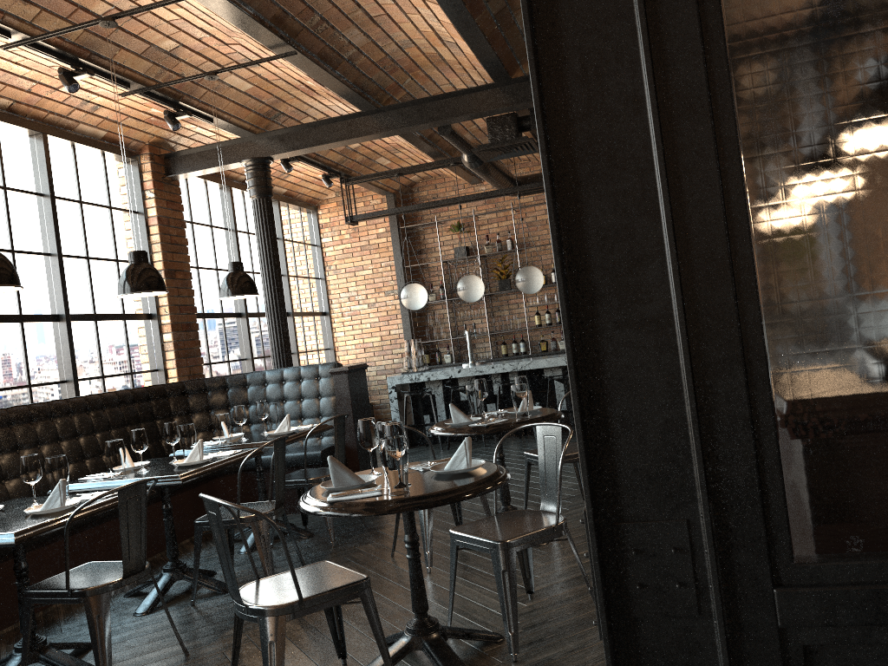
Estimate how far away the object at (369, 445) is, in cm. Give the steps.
Edge pixels: (362, 418), (372, 472)
Physical size ~ 23.6 cm
Size in pixels = sqrt((372 - 362)**2 + (472 - 418)**2) = 55 px
Focal length ~ 770 px
Distance from the camera = focal length * physical size / size in pixels = 770 * 23.6 / 55 = 330.4 cm
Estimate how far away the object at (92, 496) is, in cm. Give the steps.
Edge pixels: (69, 498), (114, 493)
Physical size ~ 21.9 cm
Size in pixels = sqrt((114 - 69)**2 + (498 - 493)**2) = 45 px
Distance from the camera = focal length * physical size / size in pixels = 770 * 21.9 / 45 = 374.7 cm
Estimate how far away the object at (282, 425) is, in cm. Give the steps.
Edge pixels: (266, 435), (289, 414)
Physical size ~ 22.8 cm
Size in pixels = sqrt((289 - 266)**2 + (435 - 414)**2) = 31 px
Distance from the camera = focal length * physical size / size in pixels = 770 * 22.8 / 31 = 566.3 cm
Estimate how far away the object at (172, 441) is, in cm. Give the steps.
Edge pixels: (171, 421), (174, 462)
Physical size ~ 24.7 cm
Size in pixels = sqrt((174 - 171)**2 + (462 - 421)**2) = 41 px
Distance from the camera = focal length * physical size / size in pixels = 770 * 24.7 / 41 = 463.9 cm
